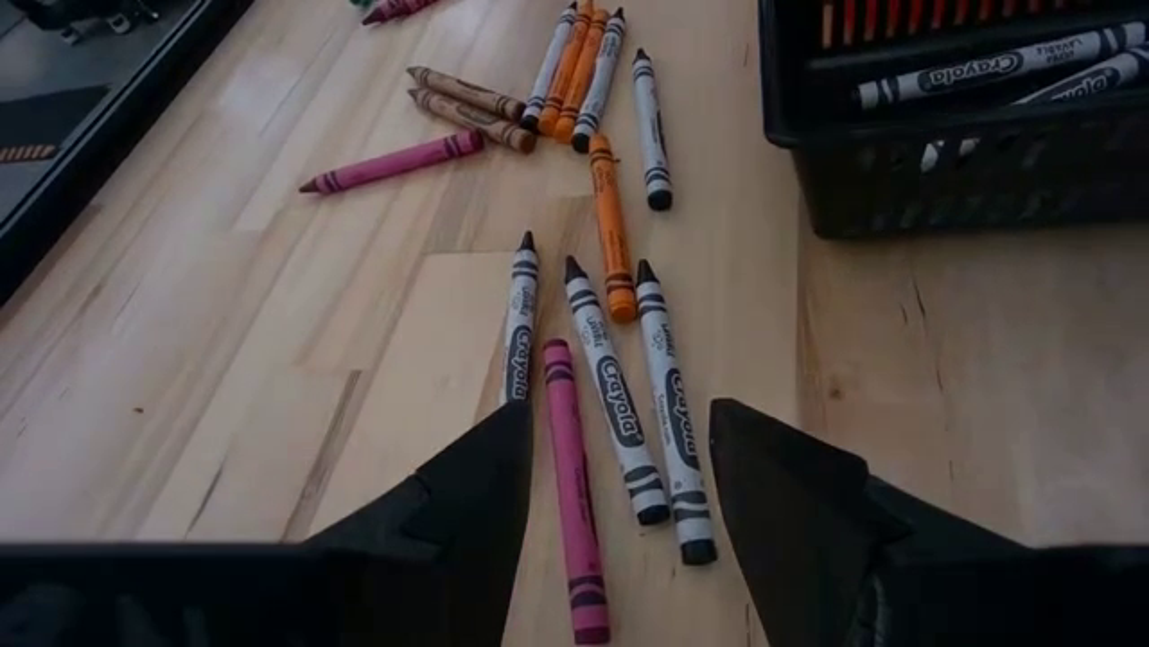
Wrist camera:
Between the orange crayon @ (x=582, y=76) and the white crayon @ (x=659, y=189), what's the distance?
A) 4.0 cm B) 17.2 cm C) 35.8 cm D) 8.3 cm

D

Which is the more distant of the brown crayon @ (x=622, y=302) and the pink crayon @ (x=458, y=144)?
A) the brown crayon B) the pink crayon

B

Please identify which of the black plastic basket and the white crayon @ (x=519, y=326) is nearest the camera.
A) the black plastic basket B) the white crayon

A

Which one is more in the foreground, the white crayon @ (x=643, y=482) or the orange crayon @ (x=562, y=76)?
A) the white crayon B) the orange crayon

A

